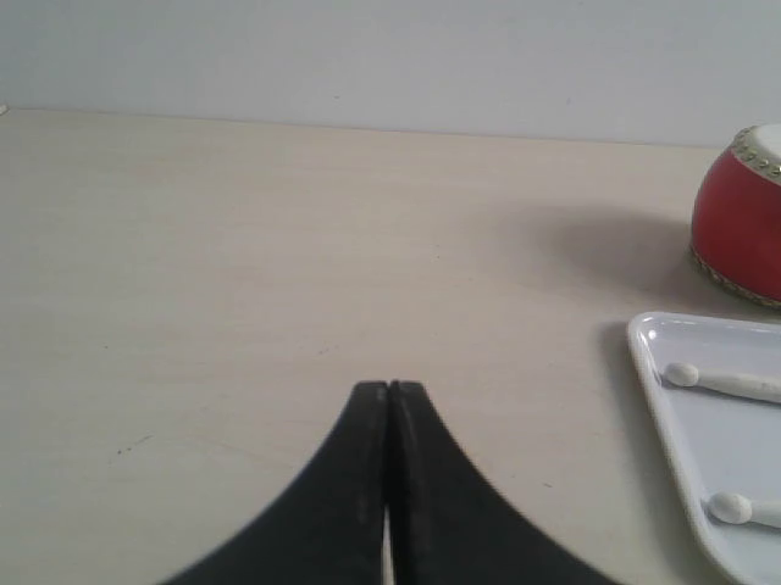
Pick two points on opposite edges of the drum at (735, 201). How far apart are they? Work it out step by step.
Physical span ≈ 11.4 cm
Edge pixels: (735, 137), (735, 289)
Apparent span = 289 - 137 = 152 px
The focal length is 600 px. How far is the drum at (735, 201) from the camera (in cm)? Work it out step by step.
Distance = focal length · physical span / apparent span = 600 · 11.4 / 152 = 45.0 cm
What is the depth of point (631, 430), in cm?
34.5
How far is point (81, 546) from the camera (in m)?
0.270
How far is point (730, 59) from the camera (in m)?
0.632
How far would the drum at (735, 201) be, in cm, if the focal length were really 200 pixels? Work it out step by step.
Distance = focal length · physical span / apparent span = 200 · 11.4 / 152 = 15.0 cm
